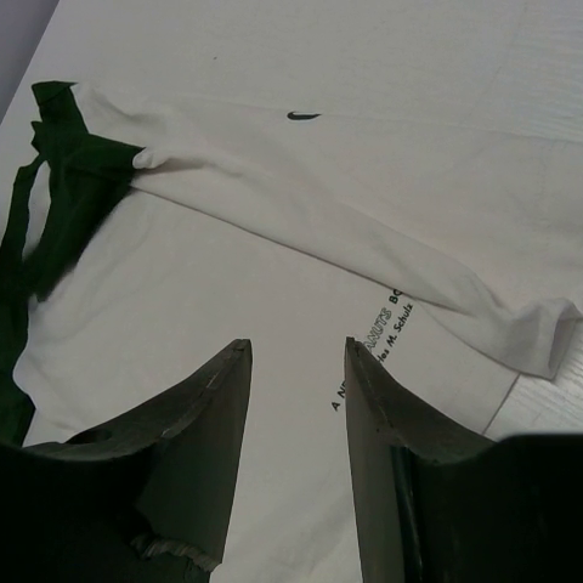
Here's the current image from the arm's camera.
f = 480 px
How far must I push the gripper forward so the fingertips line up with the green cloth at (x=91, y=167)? Around 31.4 cm.
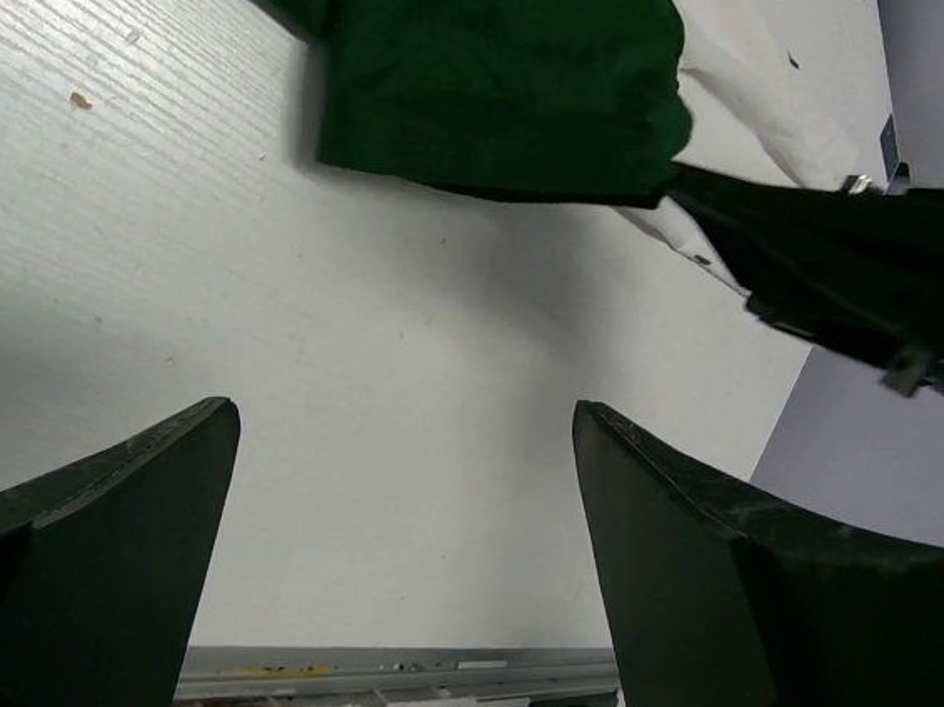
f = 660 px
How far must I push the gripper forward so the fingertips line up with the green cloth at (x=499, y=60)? Around 21.4 cm.
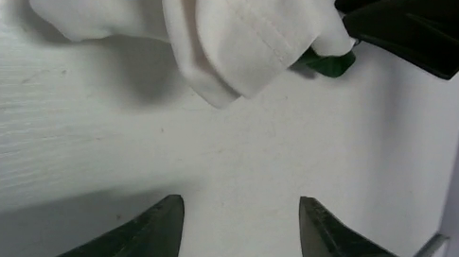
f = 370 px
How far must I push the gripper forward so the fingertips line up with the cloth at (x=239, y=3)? Around 3.9 cm.
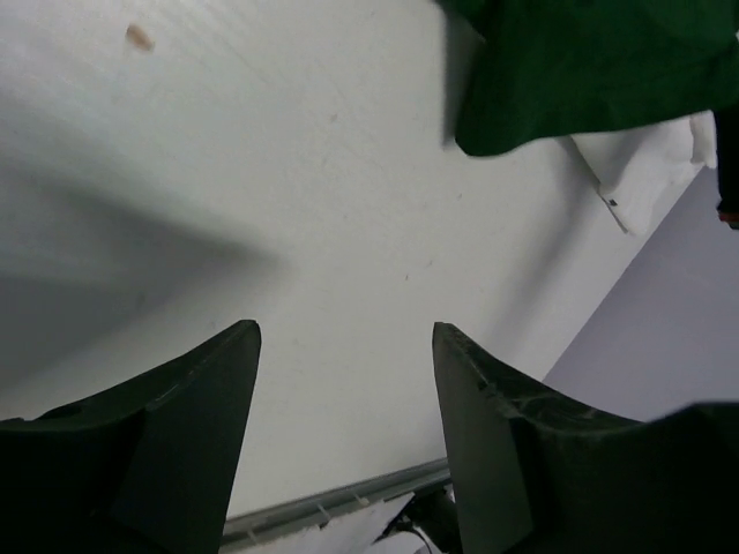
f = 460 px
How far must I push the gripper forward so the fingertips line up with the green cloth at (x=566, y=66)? Around 12.2 cm.
